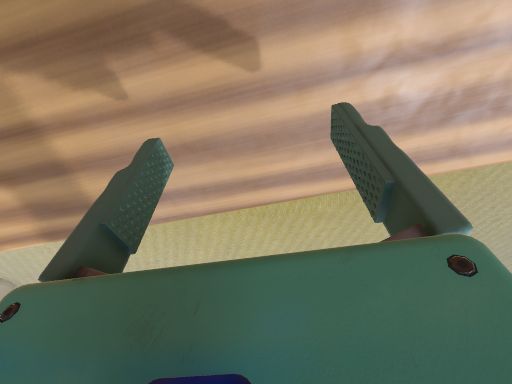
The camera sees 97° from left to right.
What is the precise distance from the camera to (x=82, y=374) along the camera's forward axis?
0.039 meters

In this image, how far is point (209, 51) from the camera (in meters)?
0.170

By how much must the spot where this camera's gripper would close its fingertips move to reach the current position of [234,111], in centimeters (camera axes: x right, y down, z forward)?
(-1.3, -3.8, 6.1)

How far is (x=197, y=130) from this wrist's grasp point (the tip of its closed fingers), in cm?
9.1

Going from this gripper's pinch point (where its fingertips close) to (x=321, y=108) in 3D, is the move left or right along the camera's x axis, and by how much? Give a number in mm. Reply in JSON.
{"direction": "right", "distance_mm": 65}

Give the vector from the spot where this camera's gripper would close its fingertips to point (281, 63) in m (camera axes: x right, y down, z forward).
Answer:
(0.026, -0.066, 0.035)

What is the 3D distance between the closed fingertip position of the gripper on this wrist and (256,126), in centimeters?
7.7

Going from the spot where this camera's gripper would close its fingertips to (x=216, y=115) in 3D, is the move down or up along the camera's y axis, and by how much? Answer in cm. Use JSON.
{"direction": "up", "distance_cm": 3.5}

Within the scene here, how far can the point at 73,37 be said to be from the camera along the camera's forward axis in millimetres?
162

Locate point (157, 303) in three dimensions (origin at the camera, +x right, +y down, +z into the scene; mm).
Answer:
(-20, 23, 46)

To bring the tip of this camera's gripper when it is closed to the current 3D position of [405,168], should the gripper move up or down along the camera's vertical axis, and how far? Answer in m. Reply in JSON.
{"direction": "down", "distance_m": 0.026}

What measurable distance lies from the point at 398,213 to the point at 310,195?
0.665 feet

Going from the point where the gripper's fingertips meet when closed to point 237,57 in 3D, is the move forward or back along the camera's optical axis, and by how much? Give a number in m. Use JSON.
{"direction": "forward", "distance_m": 0.031}

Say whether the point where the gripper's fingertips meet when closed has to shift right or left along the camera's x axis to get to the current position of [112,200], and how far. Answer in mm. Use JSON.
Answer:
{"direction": "left", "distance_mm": 56}

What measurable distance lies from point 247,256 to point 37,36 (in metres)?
1.828

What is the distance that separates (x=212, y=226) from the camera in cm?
158.4

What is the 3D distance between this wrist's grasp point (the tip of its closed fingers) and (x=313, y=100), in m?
0.091

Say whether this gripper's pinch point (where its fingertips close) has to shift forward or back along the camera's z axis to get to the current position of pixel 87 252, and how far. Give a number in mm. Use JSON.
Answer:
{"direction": "back", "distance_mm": 59}

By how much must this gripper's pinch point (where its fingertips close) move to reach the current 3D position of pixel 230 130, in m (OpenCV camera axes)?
(-0.018, -0.024, 0.073)

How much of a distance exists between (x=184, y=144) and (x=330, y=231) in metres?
1.590
